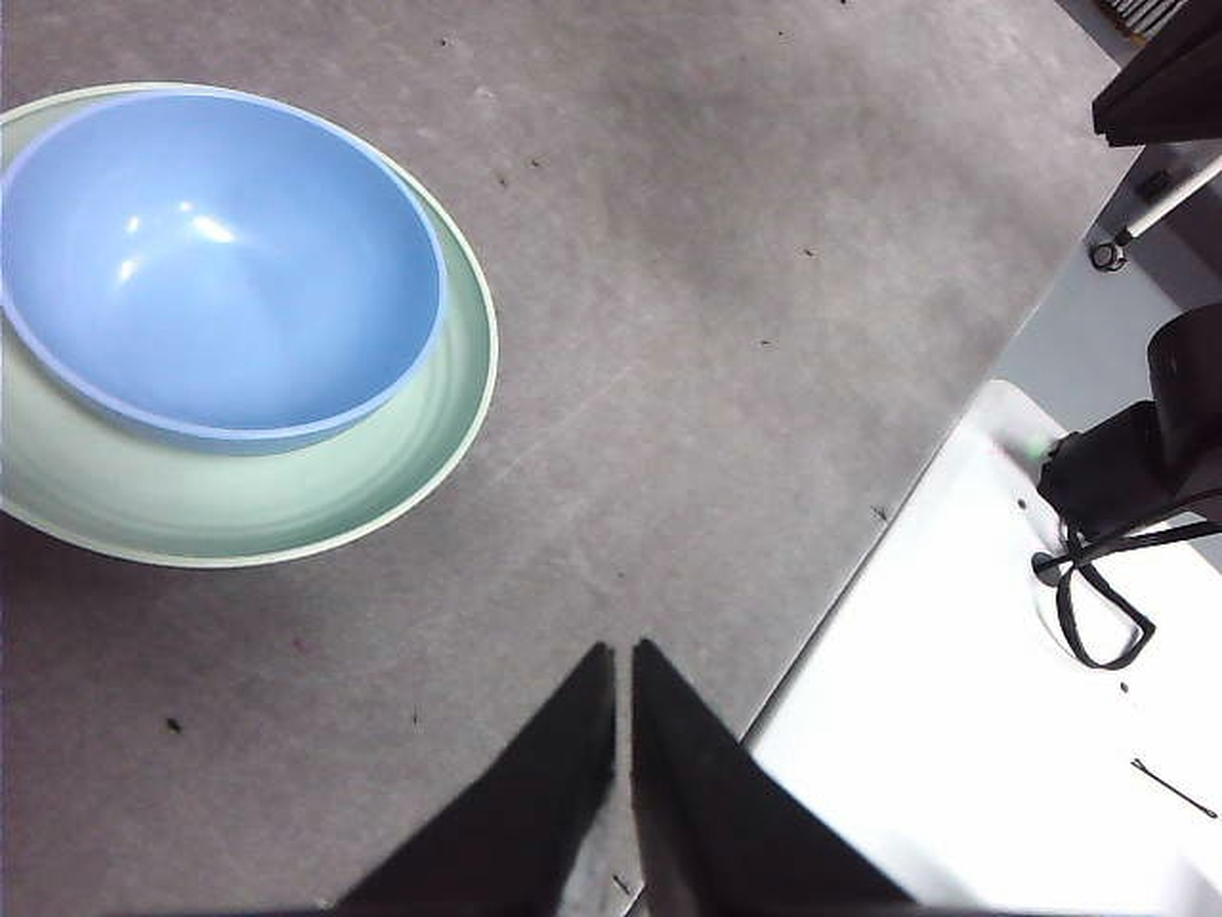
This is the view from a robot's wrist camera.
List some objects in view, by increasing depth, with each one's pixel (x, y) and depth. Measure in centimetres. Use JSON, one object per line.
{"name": "light green plate", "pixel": [81, 480], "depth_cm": 24.7}
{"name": "blue bowl", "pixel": [212, 270], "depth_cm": 30.8}

